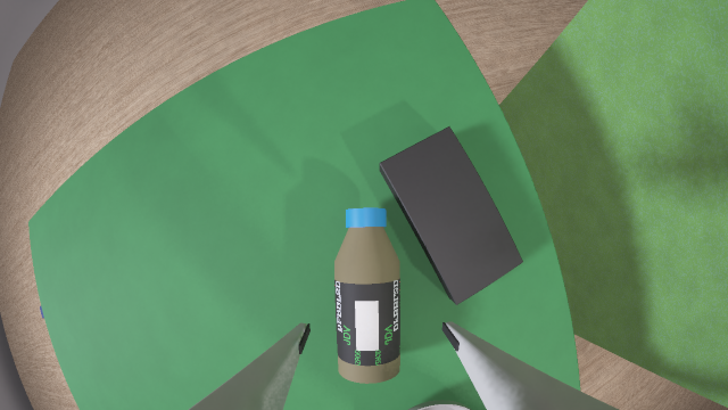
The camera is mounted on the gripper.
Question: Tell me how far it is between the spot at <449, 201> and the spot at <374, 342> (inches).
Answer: 5

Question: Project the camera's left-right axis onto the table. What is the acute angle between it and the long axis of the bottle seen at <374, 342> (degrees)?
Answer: 89

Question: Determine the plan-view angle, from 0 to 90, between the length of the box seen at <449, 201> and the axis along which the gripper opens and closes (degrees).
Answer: 61

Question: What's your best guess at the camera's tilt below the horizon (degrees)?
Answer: 84

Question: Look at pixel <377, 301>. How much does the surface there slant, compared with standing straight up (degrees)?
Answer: 72

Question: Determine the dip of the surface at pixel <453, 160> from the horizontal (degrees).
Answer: 0

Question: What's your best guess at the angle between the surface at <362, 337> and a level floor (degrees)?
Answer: 8

